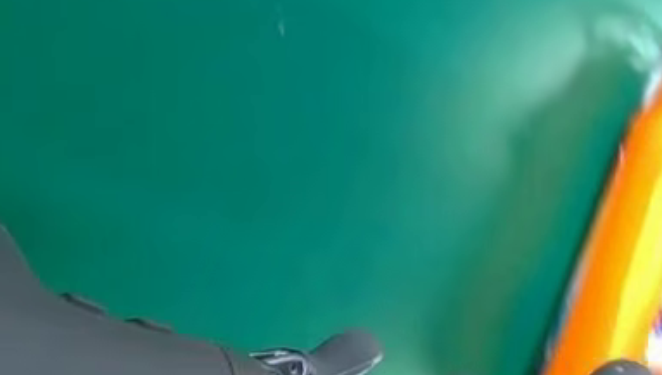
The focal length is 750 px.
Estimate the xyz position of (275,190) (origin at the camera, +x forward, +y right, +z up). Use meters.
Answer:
(0.316, -0.021, -0.002)

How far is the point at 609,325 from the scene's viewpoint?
1.386ft

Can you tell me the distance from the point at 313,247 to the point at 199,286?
5.5cm

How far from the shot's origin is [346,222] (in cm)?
34.3

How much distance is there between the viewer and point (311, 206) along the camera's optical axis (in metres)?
0.329

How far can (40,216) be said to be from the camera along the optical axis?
0.260 metres

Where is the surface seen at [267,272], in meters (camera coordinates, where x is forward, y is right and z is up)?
(0.321, -0.025, -0.036)

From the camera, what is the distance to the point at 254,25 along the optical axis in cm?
29.4

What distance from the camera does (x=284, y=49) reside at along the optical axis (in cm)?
30.5

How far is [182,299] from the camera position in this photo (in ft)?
0.981

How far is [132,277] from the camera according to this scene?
0.933 feet

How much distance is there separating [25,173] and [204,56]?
72mm

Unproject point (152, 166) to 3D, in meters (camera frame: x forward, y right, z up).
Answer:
(0.281, -0.062, 0.007)

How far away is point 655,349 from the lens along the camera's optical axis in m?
0.421

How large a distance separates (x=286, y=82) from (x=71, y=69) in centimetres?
8.2

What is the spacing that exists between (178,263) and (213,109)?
0.060m

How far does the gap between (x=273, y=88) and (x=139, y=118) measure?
56 mm
